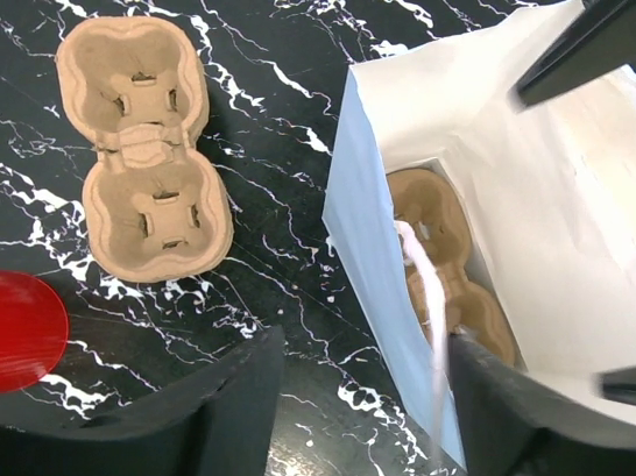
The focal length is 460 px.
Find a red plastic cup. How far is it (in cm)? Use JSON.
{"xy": [33, 317], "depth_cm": 36.1}
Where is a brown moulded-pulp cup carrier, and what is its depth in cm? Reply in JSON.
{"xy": [131, 72], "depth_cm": 39.8}
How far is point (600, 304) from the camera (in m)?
0.280
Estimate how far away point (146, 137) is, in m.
0.358
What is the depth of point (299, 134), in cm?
44.7
